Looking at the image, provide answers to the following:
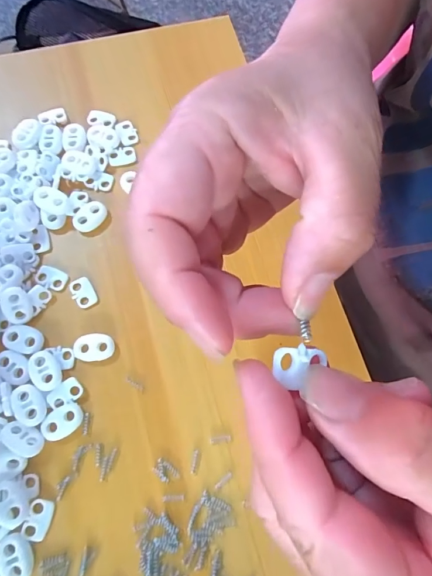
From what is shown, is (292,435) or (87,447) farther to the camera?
(87,447)

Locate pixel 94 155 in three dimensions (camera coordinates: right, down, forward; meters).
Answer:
(-0.080, -0.088, 0.246)

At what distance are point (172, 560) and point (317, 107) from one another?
216 millimetres

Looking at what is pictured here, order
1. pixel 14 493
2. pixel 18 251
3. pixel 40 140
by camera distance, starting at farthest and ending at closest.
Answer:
pixel 40 140 > pixel 18 251 > pixel 14 493

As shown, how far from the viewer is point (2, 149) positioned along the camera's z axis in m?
0.242

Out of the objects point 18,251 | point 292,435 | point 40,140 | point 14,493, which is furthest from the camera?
point 40,140

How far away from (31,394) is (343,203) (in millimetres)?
188

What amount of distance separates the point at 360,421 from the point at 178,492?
14.1cm

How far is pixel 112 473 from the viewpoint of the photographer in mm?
205

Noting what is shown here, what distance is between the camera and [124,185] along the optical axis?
0.243 metres

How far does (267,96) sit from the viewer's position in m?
0.108

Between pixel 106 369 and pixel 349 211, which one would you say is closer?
pixel 349 211

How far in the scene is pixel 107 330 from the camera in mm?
225

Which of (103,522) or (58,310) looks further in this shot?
(58,310)

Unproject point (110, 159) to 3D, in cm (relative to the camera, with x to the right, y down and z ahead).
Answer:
(-7.0, -8.6, 24.9)

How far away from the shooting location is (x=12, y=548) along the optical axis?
0.192 m

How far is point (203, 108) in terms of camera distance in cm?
10.3

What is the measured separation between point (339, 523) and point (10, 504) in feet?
0.572

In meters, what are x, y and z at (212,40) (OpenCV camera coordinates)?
(-0.003, -0.195, 0.289)

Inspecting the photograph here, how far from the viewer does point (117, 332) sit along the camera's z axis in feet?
0.735

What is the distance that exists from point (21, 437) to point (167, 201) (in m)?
0.169

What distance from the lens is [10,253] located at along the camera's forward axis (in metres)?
0.224

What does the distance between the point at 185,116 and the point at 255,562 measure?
213mm
